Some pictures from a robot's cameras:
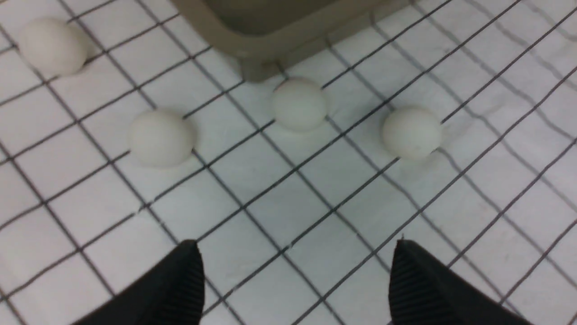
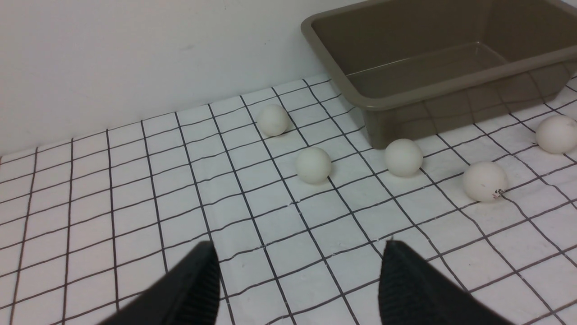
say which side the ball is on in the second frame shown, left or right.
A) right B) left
A)

